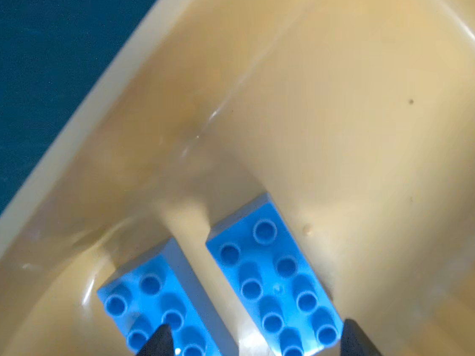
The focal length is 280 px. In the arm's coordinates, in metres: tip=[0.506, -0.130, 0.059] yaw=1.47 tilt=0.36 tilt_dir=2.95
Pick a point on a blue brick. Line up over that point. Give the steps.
Blue brick: at (256, 252)
Going straight down, the gripper lands at: (252, 299)
Error right in the image ≈ 0.002 m
Error up in the image ≈ 0.016 m
Image right, in the arm's axes = (cos(yaw), sin(yaw)) = (cos(1.47), sin(1.47)) = (0.101, 0.995)
Image up, in the arm's axes = (-sin(yaw), cos(yaw)) = (-0.995, 0.101)
Move = error right × image right + error up × image up = 0.002 × (0.101, 0.995) + 0.016 × (-0.995, 0.101) = (-0.016, 0.004) m
Target = tip + move = (0.506, -0.130) + (-0.016, 0.004) = (0.490, -0.126) m
Distance to move = √((-0.016)² + 0.004²) = 0.016 m
Lined up already (within 0.02 m)? 0.016 < 0.02, so yes
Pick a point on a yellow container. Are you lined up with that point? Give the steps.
Yellow container: at (400, 60)
Going straight down, the gripper lands at: (252, 299)
Error right in the image ≈ 0.066 m
Error up in the image ≈ 0.091 m
Image right, in the arm's axes = (cos(yaw), sin(yaw)) = (cos(1.47), sin(1.47)) = (0.101, 0.995)
Image up, in the arm's axes = (-sin(yaw), cos(yaw)) = (-0.995, 0.101)
Move = error right × image right + error up × image up = 0.066 × (0.101, 0.995) + 0.091 × (-0.995, 0.101) = (-0.084, 0.075) m
Target = tip + move = (0.506, -0.130) + (-0.084, 0.075) = (0.422, -0.055) m
Distance to move = √((-0.084)² + 0.075²) = 0.113 m
Lined up (within 0.02 m)? 0.113 ≥ 0.02, so no
